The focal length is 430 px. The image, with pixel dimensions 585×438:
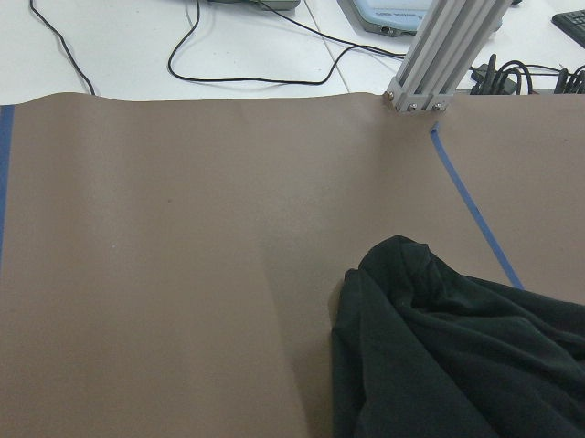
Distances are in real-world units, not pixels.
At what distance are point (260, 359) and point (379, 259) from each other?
105mm

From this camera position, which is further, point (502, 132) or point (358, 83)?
point (358, 83)

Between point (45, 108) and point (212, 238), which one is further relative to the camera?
point (45, 108)

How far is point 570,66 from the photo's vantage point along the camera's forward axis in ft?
2.749

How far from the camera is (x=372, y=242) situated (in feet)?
1.192

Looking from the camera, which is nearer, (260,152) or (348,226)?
(348,226)

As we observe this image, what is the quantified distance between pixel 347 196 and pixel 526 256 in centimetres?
17.4

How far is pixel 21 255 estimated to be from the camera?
293 millimetres

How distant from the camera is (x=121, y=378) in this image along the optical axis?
26.4 centimetres

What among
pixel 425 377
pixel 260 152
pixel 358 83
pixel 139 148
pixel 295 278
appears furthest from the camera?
pixel 358 83

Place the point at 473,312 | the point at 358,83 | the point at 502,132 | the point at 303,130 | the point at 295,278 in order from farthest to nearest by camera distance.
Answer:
1. the point at 358,83
2. the point at 502,132
3. the point at 303,130
4. the point at 295,278
5. the point at 473,312

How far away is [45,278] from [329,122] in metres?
0.288

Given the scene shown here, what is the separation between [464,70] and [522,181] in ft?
0.430

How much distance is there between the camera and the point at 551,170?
0.470 metres

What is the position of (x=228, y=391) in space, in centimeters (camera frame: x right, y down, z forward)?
(-4.2, 10.9, 27.3)

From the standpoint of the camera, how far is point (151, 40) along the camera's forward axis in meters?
0.613

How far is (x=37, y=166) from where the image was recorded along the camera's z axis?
0.334 m

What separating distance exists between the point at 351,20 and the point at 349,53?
10.0 cm

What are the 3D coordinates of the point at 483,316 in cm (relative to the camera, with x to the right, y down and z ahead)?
(11.6, 5.8, 25.9)

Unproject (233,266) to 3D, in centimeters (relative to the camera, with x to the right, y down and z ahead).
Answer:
(-4.5, 3.5, 32.3)

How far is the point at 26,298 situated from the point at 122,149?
5.63 inches

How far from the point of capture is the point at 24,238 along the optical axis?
300 millimetres

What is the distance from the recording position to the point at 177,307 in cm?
29.6
